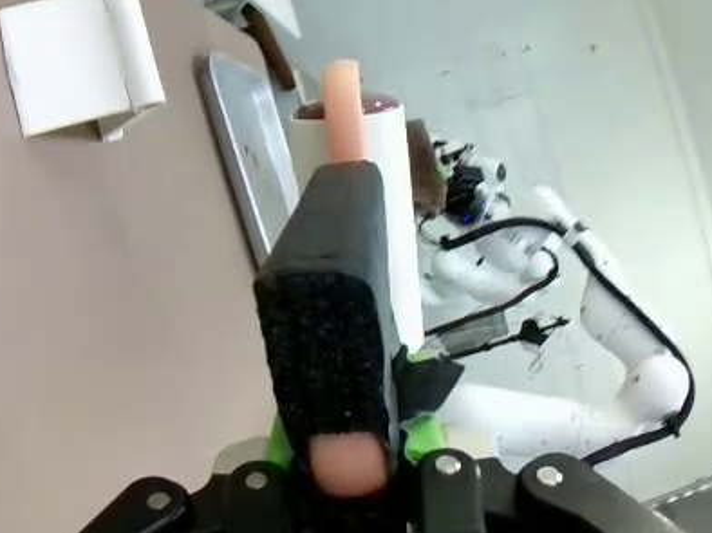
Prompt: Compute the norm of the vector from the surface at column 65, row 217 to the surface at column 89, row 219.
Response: about 0.03 meters

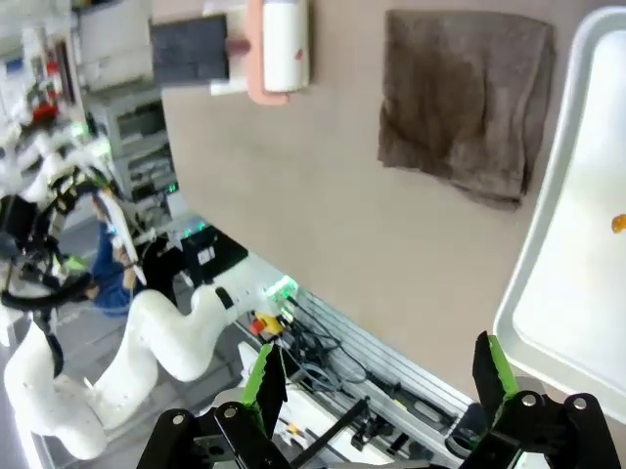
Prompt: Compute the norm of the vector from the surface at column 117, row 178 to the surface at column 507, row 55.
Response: about 2.09 meters

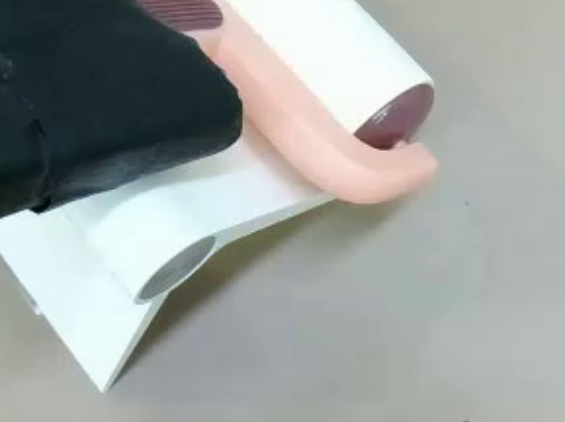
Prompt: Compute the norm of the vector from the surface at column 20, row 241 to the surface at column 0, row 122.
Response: about 0.13 meters

